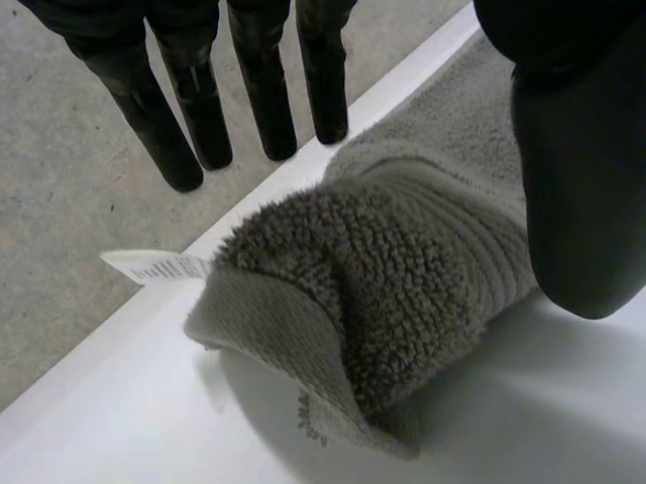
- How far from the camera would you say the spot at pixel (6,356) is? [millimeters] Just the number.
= 457
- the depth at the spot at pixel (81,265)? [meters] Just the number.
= 0.484
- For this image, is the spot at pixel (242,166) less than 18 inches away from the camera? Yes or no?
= No.
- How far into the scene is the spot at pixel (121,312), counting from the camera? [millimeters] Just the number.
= 482
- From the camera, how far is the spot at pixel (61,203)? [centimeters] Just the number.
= 46.8
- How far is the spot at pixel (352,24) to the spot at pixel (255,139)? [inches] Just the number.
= 10.0
